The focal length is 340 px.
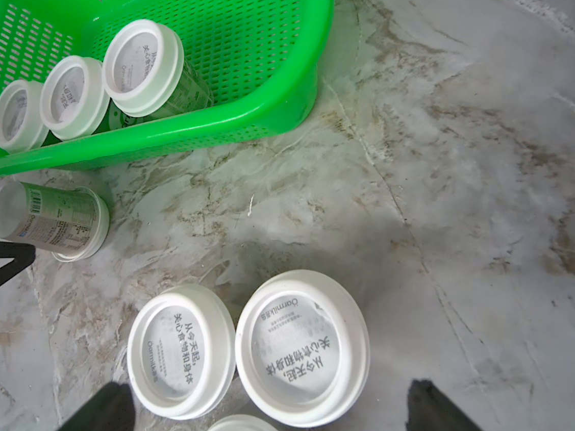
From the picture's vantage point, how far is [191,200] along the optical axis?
0.31 m

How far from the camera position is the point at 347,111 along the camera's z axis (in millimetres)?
275

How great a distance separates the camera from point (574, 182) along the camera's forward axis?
0.700 feet

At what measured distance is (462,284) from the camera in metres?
0.22

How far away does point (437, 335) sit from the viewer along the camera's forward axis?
22.3 cm

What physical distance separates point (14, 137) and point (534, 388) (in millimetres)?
444

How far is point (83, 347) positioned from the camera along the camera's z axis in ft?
1.07

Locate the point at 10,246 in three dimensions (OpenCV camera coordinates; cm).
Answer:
(-21.2, 2.2, 25.2)

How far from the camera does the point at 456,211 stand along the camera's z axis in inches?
9.18

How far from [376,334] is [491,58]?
195mm

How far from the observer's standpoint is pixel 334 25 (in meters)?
0.29

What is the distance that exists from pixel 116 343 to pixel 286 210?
7.75 inches

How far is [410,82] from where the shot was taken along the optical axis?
261 mm

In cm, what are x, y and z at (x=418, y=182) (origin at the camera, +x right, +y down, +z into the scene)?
(9.1, -2.2, 24.5)

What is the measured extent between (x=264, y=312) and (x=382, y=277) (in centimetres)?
9.4

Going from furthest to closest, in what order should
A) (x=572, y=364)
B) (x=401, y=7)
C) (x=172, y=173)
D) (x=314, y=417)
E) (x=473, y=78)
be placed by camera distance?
(x=172, y=173)
(x=401, y=7)
(x=473, y=78)
(x=572, y=364)
(x=314, y=417)

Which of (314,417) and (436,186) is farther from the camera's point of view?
(436,186)

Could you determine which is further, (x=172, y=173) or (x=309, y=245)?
(x=172, y=173)

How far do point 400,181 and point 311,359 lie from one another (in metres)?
0.13

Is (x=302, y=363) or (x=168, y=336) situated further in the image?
(x=168, y=336)

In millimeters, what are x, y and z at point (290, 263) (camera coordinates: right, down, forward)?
(2, 34, 267)

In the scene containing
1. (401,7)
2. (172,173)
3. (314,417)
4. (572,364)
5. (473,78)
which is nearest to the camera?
(314,417)

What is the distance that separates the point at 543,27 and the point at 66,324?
1.530 ft
